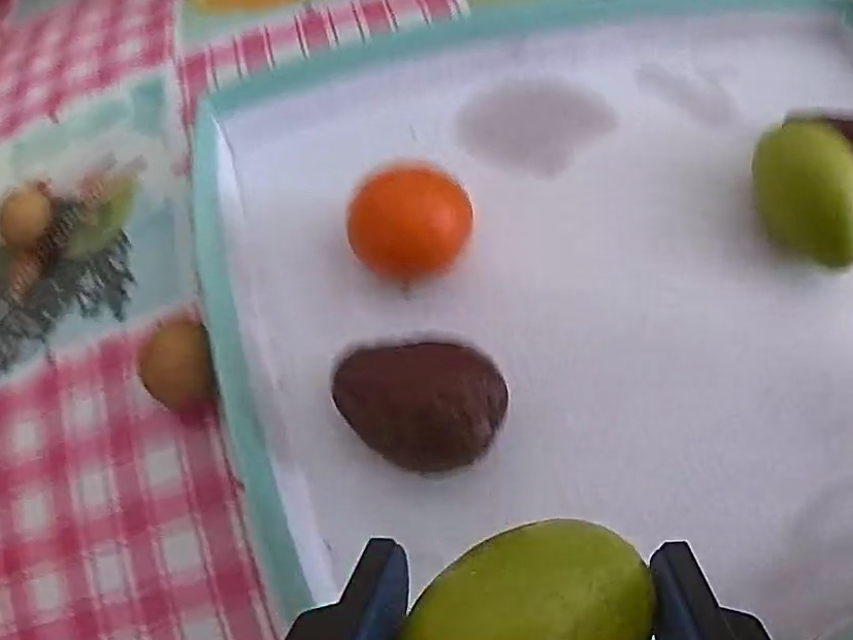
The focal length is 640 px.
[request] If y increases upward from the bottom of the image, is the y of the dark brown fruit located at (426, 403) minus the y of the green pear-shaped fruit located at (529, 632) negative or positive?
[reply] positive
[request] If the dark brown fruit located at (426, 403) were picked up and set down right beside the green pear-shaped fruit located at (529, 632), would it have moved mostly away from the camera or toward the camera?
[reply] toward the camera
